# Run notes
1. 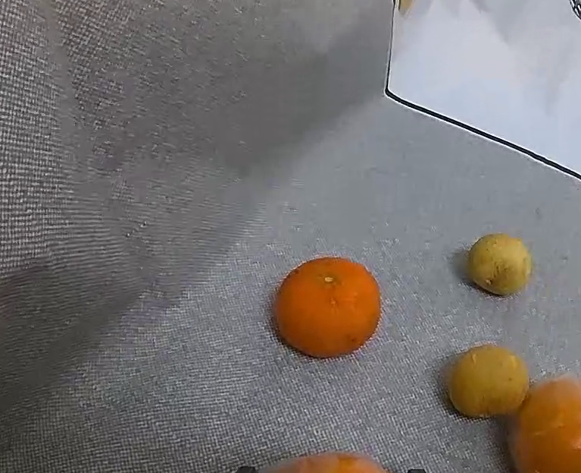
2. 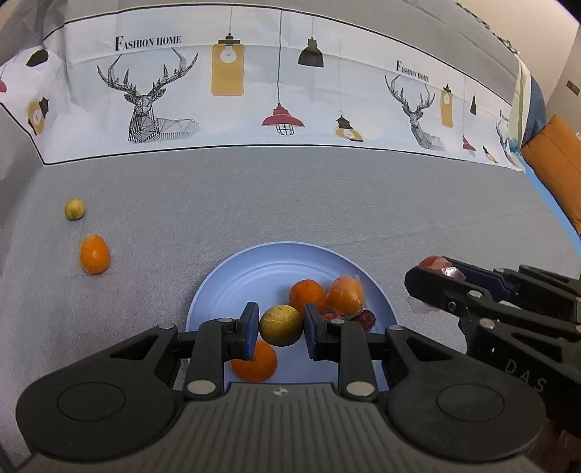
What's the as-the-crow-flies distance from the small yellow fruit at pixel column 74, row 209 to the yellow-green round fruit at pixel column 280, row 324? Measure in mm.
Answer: 286 mm.
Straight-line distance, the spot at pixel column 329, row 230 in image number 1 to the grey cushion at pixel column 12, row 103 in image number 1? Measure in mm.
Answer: 161 mm.
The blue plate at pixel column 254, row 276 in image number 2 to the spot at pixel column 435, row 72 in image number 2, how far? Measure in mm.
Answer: 731 mm.
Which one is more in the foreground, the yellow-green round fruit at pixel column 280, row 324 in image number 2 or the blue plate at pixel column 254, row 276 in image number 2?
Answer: The yellow-green round fruit.
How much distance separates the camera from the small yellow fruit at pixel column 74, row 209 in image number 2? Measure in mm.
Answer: 251 mm.
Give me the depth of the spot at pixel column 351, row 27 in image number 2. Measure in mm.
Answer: 432 mm.
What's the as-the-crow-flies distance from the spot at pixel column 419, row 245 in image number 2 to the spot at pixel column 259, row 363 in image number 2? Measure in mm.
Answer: 285 mm.
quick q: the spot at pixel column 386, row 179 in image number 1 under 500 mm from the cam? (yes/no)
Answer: Yes.
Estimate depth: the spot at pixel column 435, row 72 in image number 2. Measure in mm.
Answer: 546 mm.
